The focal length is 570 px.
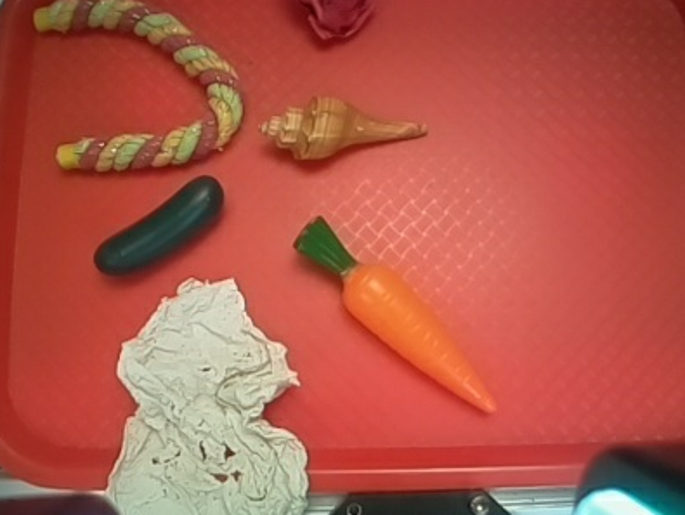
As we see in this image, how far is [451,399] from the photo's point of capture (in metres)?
0.275

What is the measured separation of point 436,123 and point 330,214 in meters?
0.074

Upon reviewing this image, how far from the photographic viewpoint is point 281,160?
0.987 feet

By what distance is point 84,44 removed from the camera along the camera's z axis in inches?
12.50

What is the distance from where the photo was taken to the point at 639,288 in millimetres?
284

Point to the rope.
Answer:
(224,103)

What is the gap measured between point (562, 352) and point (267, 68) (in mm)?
213

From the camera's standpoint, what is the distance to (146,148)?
28.9cm

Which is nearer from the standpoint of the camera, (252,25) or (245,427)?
(245,427)

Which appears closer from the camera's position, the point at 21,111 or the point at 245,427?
the point at 245,427

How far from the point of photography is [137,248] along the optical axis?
27.5 centimetres

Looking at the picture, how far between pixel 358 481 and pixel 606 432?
4.94 inches

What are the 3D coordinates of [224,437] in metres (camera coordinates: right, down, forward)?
(-0.054, 0.082, 0.257)

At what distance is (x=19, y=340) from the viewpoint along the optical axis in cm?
28.7

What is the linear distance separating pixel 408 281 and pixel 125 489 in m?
0.165

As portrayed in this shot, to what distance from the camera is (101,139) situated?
0.298 meters

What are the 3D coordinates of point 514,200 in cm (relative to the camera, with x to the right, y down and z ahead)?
(8.8, -3.0, 29.4)
